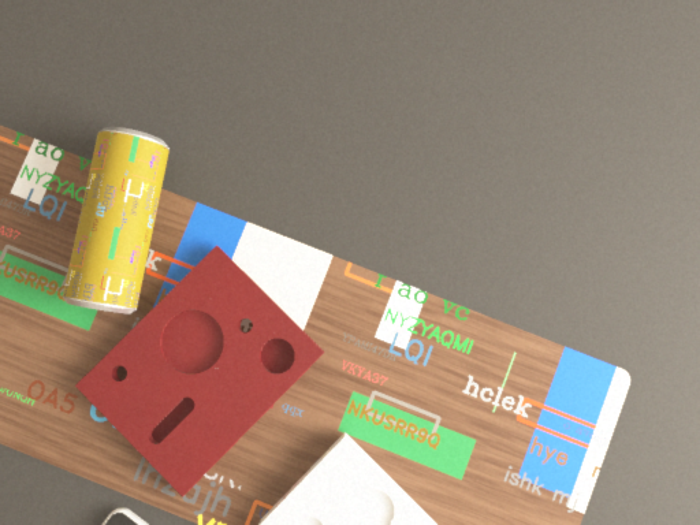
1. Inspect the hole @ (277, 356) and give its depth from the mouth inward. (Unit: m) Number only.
0.01
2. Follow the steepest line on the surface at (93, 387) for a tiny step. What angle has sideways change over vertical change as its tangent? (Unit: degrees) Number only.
90
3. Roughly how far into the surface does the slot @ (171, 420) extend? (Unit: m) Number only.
0.01
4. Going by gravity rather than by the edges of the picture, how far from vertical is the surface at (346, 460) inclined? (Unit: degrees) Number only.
90
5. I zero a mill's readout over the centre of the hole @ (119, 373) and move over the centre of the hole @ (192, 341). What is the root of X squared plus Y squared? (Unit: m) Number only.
0.06
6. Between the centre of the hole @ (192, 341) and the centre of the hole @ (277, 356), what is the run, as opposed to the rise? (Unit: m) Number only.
0.07
